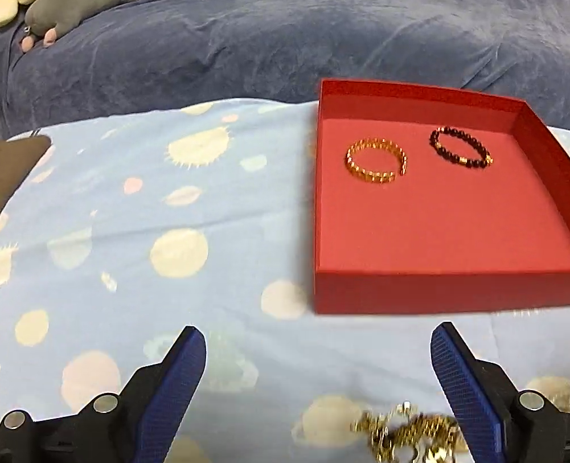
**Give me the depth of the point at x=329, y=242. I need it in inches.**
10.1

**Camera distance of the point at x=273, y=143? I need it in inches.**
13.4

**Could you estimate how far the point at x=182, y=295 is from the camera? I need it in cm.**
23.0

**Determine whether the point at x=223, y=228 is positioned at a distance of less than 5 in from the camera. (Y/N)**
N.

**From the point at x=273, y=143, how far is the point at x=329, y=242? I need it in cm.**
13.5

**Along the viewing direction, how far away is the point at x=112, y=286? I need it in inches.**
9.3

